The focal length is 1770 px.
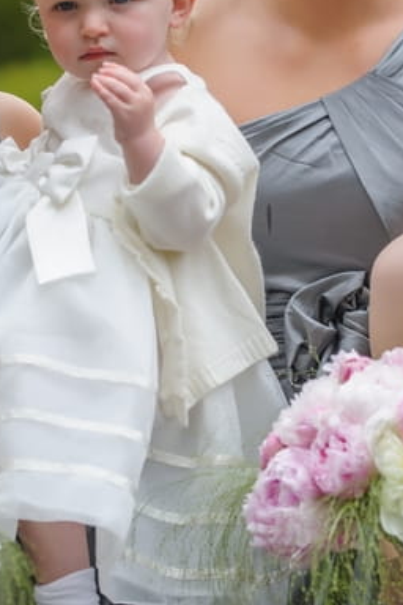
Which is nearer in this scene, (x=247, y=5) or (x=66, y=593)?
(x=66, y=593)

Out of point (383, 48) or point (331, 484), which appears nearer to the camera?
point (331, 484)

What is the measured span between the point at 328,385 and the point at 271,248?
0.61m

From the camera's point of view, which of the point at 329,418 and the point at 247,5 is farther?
the point at 247,5

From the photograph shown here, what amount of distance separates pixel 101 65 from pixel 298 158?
1.46 ft

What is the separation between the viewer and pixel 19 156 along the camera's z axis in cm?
283

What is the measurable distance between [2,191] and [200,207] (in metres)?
0.36

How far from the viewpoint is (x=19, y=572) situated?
8.19 ft

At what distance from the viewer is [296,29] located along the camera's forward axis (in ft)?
10.5

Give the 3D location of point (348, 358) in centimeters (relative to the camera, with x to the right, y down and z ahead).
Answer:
(21, 8, 251)

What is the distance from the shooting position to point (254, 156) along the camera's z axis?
2.78 metres

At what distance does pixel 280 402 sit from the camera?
9.13 ft

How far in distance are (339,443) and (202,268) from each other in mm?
482

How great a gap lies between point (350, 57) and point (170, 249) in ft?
2.11

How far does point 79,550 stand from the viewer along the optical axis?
264cm

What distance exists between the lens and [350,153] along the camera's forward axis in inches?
118

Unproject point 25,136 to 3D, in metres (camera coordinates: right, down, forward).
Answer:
(-0.32, -0.30, 3.25)

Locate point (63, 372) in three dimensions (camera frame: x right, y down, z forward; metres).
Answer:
(-0.20, 0.10, 2.57)

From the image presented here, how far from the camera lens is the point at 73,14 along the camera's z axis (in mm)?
2748

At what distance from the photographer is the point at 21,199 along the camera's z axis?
2755 mm

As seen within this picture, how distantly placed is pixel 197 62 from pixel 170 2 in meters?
0.44
